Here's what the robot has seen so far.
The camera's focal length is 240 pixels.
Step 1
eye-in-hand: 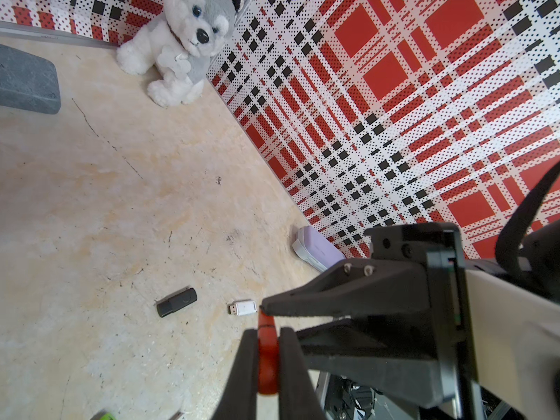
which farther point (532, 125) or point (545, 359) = point (532, 125)
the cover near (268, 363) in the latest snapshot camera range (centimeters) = 8.1
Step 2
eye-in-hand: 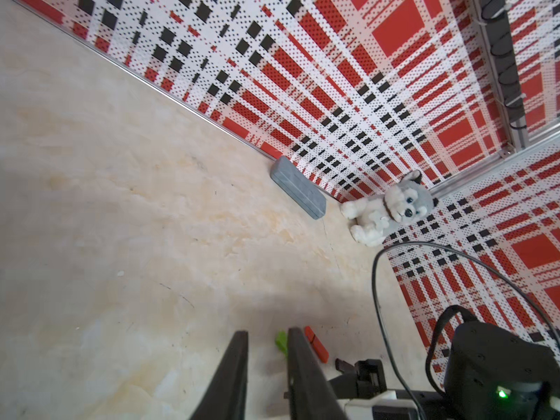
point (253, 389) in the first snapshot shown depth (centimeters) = 6.6
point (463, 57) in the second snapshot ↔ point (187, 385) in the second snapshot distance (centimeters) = 71.1
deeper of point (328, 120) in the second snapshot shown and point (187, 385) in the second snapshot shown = point (328, 120) in the second snapshot shown
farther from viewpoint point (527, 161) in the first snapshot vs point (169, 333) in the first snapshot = point (527, 161) in the first snapshot
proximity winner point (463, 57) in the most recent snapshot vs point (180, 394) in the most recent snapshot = point (180, 394) in the most recent snapshot
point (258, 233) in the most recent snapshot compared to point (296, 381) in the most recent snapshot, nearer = point (296, 381) in the most recent snapshot
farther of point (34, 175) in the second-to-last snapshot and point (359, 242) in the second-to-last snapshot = point (359, 242) in the second-to-last snapshot
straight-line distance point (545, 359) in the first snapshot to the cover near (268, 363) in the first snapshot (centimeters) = 8.3
